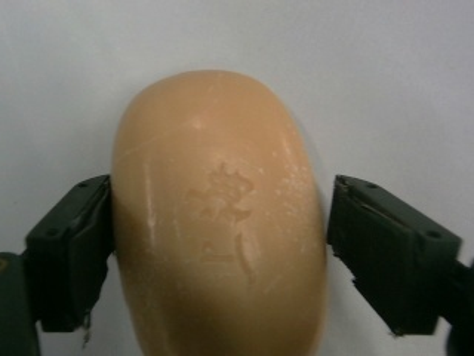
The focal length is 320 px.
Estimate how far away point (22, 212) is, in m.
0.105
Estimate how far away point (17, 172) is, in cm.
10.6
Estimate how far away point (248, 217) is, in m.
0.071
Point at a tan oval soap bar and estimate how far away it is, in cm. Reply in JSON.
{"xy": [218, 218], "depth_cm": 7.0}
